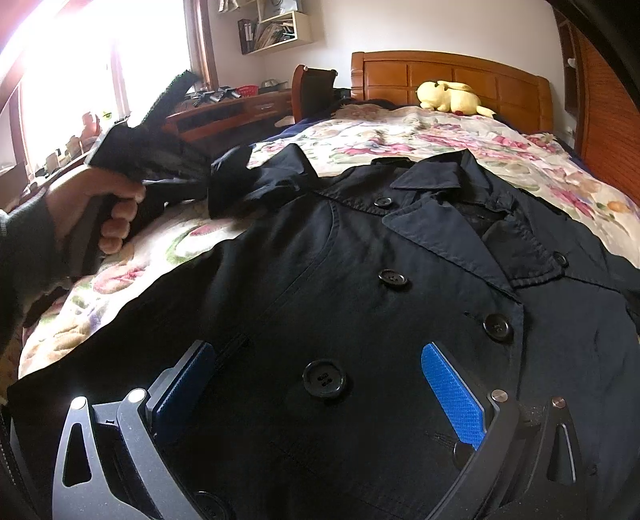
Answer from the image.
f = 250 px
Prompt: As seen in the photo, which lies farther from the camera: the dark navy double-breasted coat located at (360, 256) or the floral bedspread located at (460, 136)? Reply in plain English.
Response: That's the floral bedspread.

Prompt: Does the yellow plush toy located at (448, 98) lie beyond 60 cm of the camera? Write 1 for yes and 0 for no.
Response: 1

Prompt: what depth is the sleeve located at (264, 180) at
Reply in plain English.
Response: The sleeve located at (264, 180) sits about 34.9 cm away.

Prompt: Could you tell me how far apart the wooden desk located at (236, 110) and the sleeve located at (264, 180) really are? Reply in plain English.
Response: 123.6 cm or so.

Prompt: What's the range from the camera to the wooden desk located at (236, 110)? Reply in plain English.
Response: Its depth is about 118.5 cm.

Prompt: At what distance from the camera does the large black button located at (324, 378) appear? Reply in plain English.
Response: The depth is 14.0 cm.

